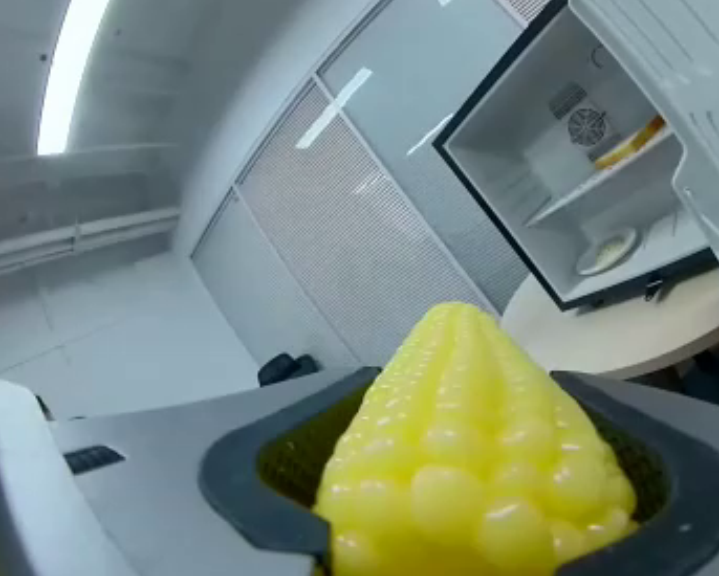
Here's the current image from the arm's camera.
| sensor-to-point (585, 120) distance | 460 mm |
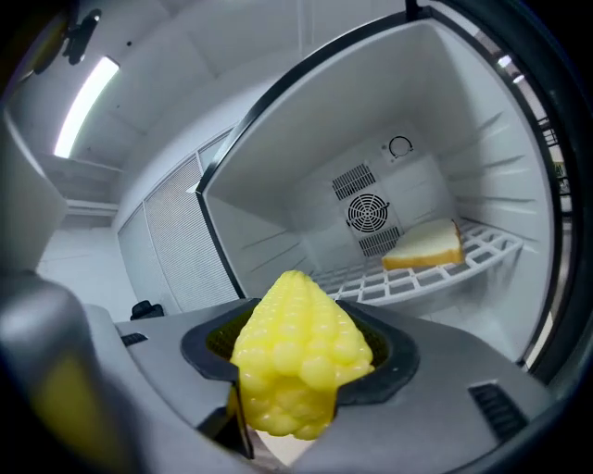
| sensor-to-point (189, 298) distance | 1303 mm |
